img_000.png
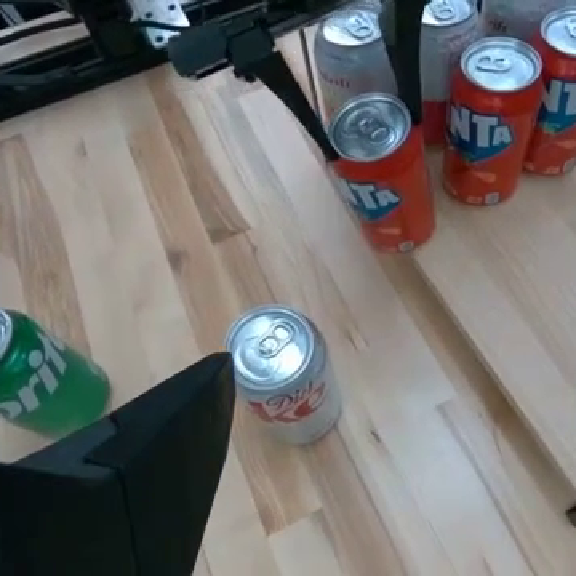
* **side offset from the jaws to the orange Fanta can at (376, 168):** left 0.005 m
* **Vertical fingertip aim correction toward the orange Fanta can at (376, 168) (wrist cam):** up
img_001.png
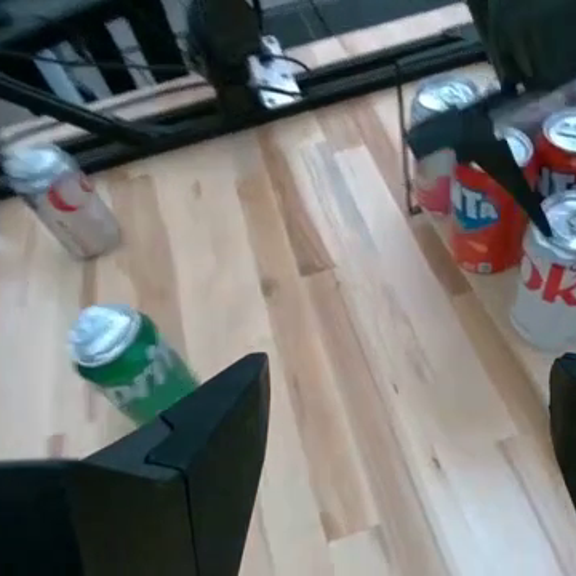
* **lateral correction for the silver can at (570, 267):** right
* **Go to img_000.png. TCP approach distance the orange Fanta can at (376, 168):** 0.246 m
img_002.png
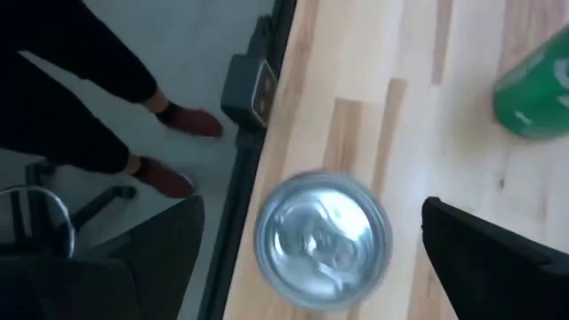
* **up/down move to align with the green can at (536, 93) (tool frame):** up 0.032 m
